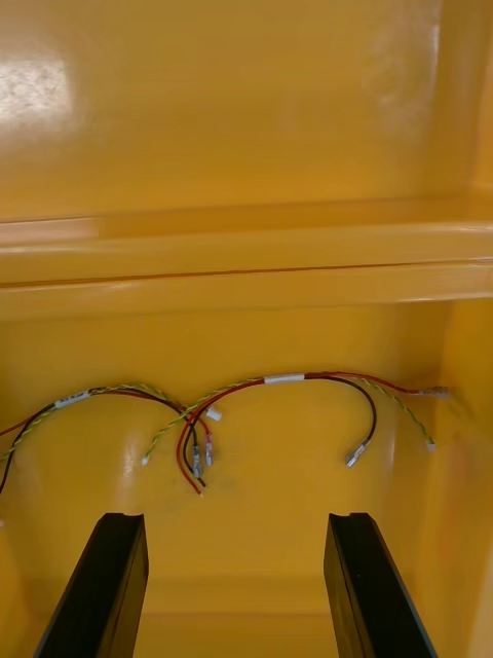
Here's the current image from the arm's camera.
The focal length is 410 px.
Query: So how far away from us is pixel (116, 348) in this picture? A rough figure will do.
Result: 24 centimetres
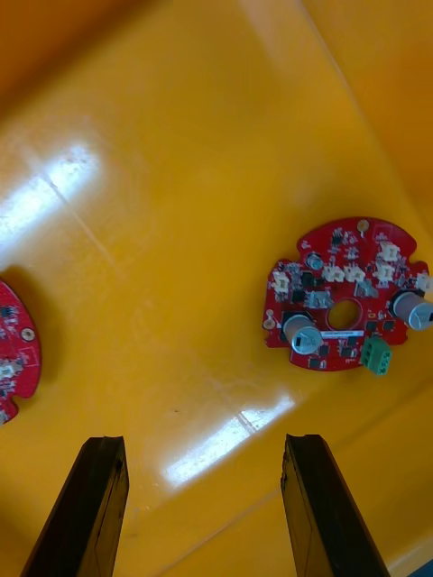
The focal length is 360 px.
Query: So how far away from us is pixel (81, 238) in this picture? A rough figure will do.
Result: 18 centimetres
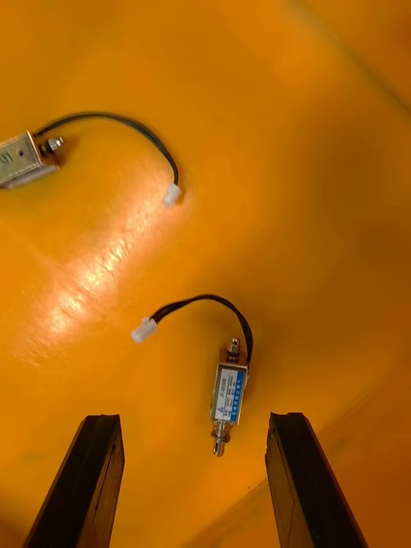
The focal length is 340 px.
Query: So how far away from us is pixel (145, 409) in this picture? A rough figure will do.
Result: 17 centimetres
